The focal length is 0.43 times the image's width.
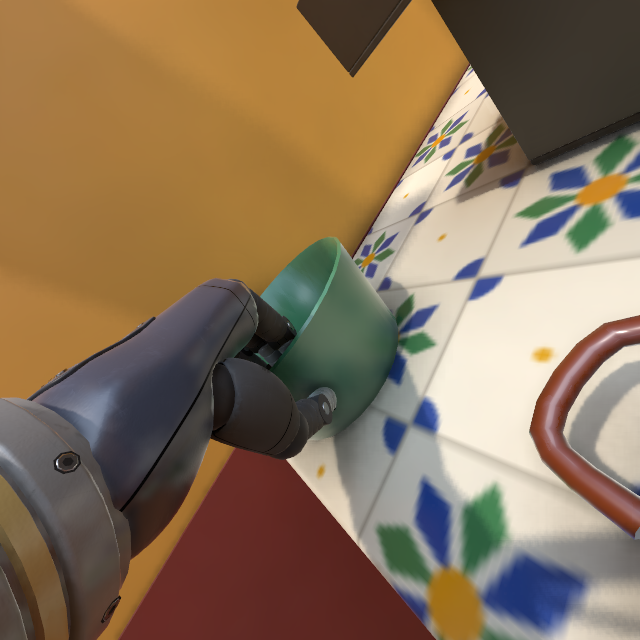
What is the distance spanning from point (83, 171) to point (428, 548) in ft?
1.293

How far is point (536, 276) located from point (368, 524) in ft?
0.544

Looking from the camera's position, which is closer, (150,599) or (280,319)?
(280,319)

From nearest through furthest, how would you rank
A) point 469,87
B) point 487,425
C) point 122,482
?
point 122,482 → point 487,425 → point 469,87

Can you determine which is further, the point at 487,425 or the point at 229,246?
the point at 229,246

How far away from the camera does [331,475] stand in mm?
198

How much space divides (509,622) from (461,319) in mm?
140

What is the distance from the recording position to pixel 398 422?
7.13 inches

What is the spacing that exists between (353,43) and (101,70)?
267 mm

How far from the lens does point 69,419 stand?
63 millimetres

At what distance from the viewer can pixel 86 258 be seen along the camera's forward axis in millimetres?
280

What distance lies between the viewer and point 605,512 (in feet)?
0.225

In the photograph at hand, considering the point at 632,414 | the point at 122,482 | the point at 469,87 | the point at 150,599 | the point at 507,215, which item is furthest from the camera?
the point at 469,87

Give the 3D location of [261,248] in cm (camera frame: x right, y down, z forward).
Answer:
(-7.1, -8.7, 35.8)

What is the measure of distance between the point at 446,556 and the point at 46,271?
36.3 centimetres

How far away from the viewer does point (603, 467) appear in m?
0.102

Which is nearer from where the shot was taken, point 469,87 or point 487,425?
point 487,425

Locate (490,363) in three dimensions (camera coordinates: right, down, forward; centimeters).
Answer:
(9.1, 2.3, 15.7)

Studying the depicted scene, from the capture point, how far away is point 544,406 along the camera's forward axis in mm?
87

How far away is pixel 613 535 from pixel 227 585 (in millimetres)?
393

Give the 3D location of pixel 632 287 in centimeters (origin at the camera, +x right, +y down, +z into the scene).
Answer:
(13.5, -1.4, 12.7)

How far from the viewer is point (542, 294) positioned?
0.515 ft

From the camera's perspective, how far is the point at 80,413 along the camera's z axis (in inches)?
2.50
